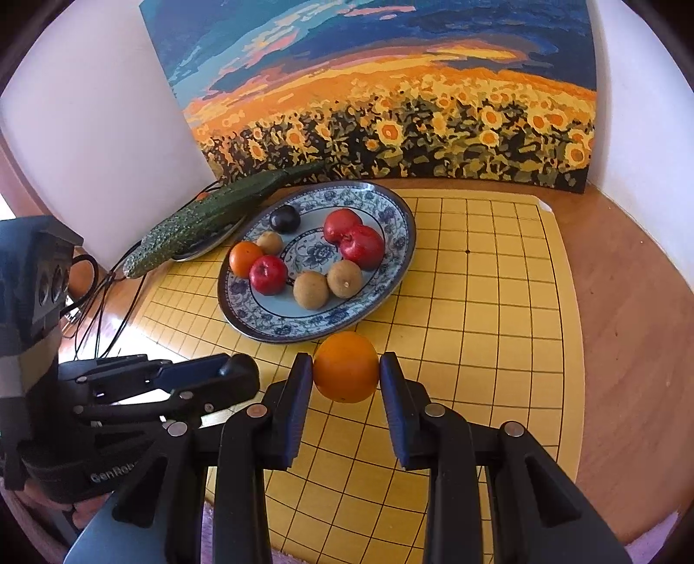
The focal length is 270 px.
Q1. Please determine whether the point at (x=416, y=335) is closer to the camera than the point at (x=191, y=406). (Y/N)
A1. N

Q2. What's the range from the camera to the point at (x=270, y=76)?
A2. 0.208 m

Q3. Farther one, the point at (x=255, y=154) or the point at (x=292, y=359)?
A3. the point at (x=255, y=154)

